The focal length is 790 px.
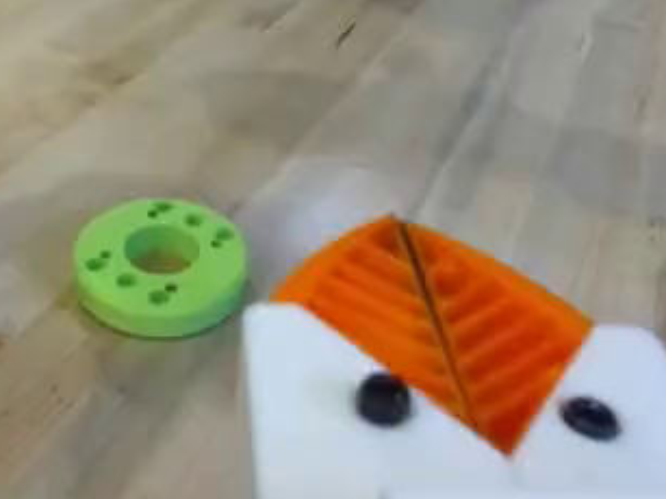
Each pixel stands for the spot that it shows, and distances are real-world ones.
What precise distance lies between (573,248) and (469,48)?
0.816 ft

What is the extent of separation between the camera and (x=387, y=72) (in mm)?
612

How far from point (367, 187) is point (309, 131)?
6.8 centimetres

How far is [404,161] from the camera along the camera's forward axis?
51.9 cm

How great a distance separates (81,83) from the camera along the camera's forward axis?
1.759 ft

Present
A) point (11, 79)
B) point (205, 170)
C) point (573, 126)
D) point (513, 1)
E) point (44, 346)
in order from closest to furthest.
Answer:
point (44, 346) → point (205, 170) → point (11, 79) → point (573, 126) → point (513, 1)

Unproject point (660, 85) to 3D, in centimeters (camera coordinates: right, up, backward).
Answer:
(25.0, 12.8, -65.3)

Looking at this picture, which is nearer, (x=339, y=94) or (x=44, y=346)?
(x=44, y=346)

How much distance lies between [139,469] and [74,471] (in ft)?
0.09

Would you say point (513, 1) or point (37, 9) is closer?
point (37, 9)

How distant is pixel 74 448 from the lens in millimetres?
319

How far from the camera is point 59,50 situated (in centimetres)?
56.7

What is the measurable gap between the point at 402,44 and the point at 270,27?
109mm

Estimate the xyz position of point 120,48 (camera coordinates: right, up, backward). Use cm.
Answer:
(-16.2, 15.4, -58.3)

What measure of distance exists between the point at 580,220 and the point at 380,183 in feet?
0.39

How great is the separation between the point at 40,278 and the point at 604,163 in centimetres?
37.1

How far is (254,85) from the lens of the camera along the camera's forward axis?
56.7cm

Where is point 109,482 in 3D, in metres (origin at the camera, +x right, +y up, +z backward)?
(-0.089, -0.093, -0.310)

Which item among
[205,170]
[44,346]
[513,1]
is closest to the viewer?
[44,346]

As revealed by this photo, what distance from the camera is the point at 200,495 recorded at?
1.028 feet

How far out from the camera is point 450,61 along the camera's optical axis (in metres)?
0.64

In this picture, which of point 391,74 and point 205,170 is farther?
point 391,74

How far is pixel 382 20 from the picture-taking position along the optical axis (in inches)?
26.86
